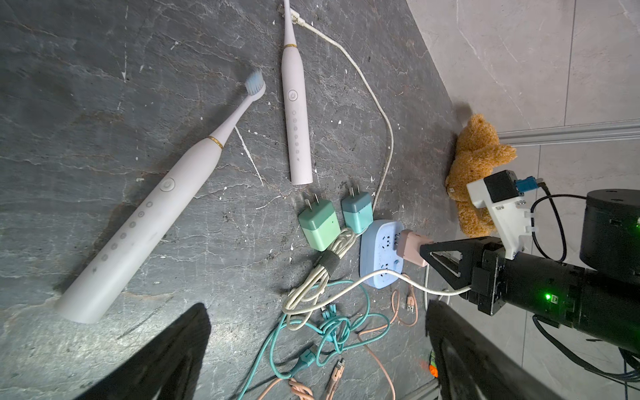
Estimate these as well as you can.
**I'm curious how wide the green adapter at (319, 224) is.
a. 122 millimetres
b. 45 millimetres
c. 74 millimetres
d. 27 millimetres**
b

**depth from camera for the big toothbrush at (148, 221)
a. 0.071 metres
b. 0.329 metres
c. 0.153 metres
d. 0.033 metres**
c

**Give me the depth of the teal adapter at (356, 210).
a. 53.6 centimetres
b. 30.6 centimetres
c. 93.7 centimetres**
b

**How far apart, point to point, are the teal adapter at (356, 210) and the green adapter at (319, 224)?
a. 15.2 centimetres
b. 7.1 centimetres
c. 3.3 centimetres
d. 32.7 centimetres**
b

